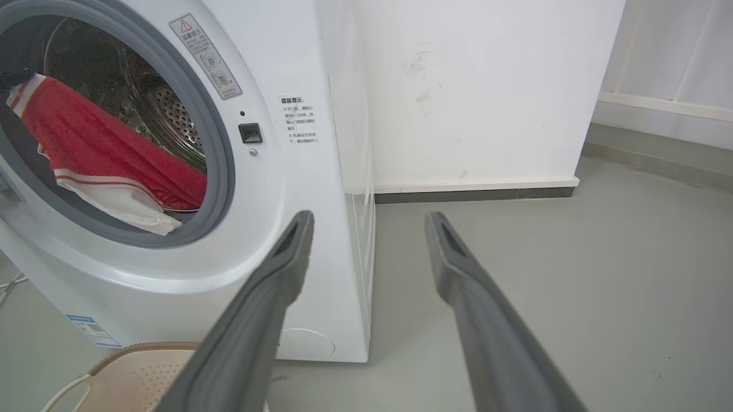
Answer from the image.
1. Is pixel 174,297 at a shallower depth than pixel 346,232? (yes/no)
no
2. please estimate depth for pixel 283,66
0.262 m
3. Nearer to camera: pixel 237,388, or pixel 576,325?
pixel 237,388
4. Is pixel 255,339 more than 0.05 m from where the picture was taken? (yes/no)
yes
5. Between pixel 498,116 and pixel 237,388, how far is it?
0.941 m
6. How far is pixel 498,116 from me, looking through this camera?
0.841 m
